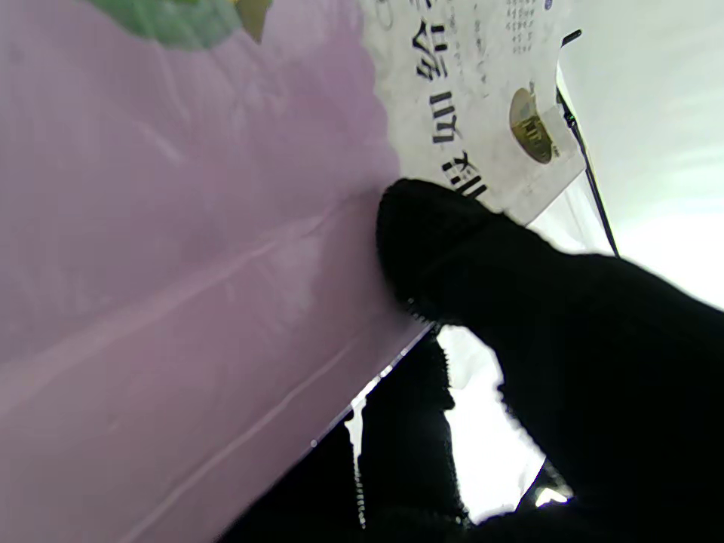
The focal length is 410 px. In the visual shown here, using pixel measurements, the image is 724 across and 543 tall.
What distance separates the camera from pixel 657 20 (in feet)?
3.44

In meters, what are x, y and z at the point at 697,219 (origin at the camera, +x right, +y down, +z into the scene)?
(0.944, -0.146, 1.230)

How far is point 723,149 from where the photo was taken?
1.11 m

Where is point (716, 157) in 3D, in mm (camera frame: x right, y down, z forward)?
(920, -296, 1136)

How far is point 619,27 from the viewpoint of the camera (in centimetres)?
108.2

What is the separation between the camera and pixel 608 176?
4.396ft

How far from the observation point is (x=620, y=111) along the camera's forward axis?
1.21 meters

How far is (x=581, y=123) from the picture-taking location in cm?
127.1

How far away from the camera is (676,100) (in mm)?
1133

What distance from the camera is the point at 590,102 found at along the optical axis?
4.021 ft

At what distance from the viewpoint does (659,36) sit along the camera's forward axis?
3.496 ft
